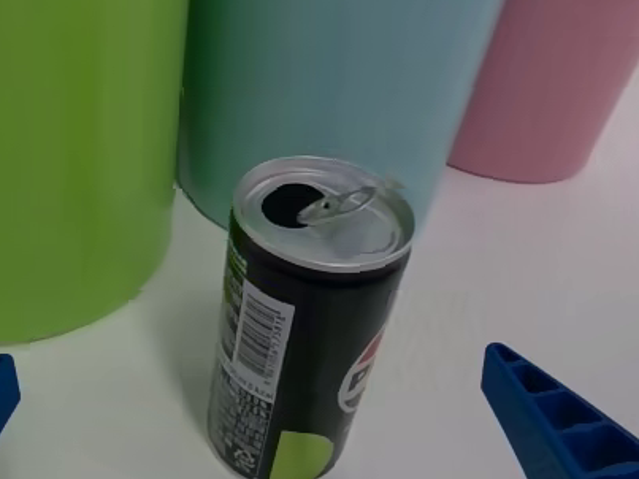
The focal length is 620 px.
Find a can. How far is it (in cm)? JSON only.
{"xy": [313, 319], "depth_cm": 16.6}
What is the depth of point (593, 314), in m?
0.30
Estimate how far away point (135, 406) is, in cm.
23.5
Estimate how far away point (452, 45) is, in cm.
26.6
